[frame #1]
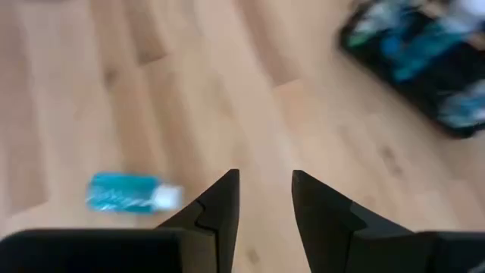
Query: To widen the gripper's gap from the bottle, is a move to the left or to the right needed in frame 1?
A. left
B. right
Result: B
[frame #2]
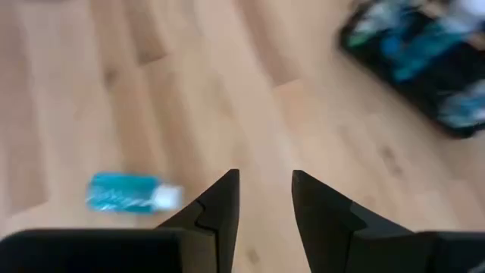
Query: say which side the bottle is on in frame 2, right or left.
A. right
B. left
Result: B
